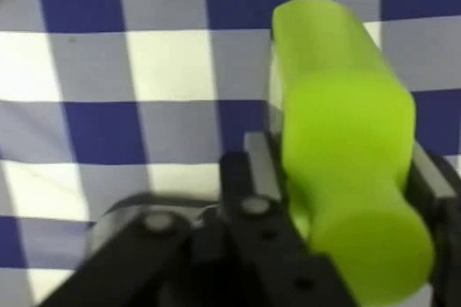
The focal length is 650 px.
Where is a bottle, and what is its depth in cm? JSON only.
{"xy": [347, 129], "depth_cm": 14.9}
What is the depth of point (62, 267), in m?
0.428
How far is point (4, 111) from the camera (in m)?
0.381
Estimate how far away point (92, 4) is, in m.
0.348
